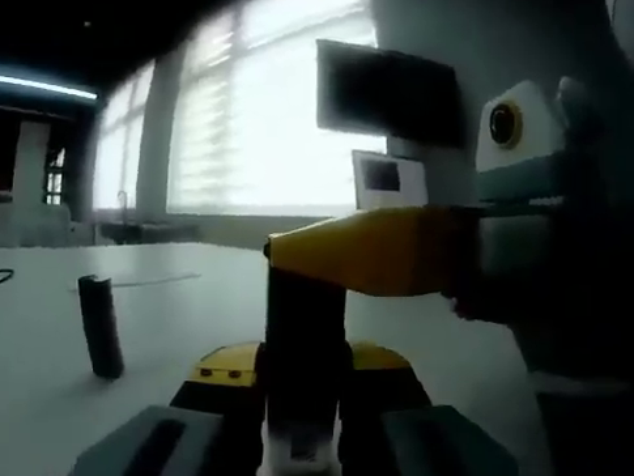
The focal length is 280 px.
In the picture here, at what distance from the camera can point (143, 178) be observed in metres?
2.21

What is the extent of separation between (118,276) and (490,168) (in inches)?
24.24

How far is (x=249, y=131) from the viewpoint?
64.00 inches

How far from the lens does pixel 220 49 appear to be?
1.77 m

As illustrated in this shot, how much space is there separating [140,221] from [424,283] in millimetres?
2718

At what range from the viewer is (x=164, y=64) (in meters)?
2.16

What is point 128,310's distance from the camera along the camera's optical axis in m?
0.30

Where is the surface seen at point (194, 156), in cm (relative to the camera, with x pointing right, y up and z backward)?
(-90.7, 60.5, -187.2)

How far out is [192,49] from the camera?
194.5 centimetres

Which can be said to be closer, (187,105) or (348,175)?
(348,175)

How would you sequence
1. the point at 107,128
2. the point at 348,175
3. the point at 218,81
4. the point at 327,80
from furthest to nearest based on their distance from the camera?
the point at 107,128
the point at 218,81
the point at 348,175
the point at 327,80

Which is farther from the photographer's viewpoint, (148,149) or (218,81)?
(148,149)

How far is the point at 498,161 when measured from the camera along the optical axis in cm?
13.2

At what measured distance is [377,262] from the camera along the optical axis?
0.07 metres

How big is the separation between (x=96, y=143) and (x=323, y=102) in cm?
386.4

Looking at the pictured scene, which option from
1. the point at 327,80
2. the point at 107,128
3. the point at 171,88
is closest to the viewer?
the point at 327,80

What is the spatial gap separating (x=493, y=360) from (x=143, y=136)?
3000 mm

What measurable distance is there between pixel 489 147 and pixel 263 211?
1.49 meters

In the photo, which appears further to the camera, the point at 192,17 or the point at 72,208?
the point at 72,208

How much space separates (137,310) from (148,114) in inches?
108.22

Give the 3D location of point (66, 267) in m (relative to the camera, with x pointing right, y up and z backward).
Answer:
(-0.581, -0.080, -0.454)

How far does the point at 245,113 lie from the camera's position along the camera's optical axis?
1641mm

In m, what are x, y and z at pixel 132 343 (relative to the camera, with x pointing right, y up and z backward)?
(-0.178, -0.107, -0.218)
